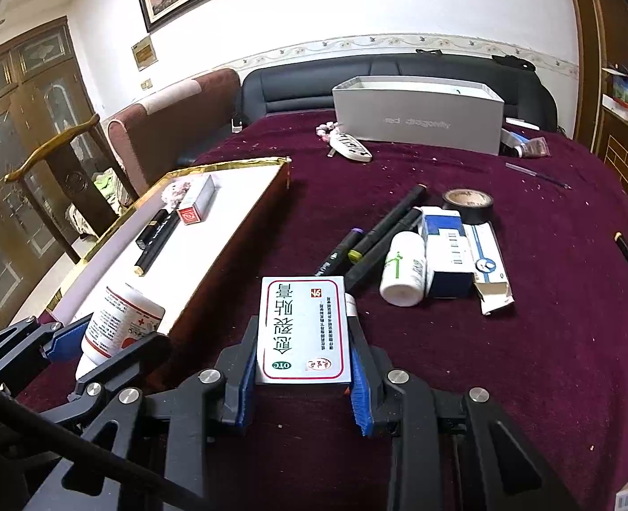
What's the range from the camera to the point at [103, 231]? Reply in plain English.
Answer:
I'd estimate 79.7 centimeters.
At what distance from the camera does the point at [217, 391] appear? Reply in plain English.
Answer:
Somewhere near 7.2 centimeters.
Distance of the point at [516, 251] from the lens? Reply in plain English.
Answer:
Roughly 22.5 centimeters.
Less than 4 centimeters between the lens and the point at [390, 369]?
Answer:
no
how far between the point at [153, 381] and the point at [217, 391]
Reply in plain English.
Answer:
It comes to 14.1 centimeters.
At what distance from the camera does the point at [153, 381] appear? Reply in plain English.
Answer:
It's roughly 16.6 centimeters from the lens.
